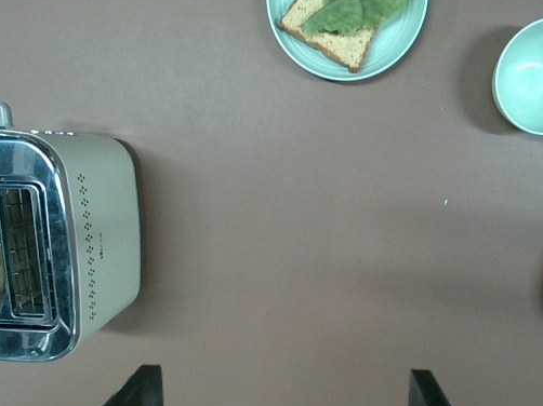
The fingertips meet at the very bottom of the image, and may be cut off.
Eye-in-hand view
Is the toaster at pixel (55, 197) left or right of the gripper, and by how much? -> 9.8 in left
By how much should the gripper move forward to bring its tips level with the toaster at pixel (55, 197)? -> Around 10.4 in
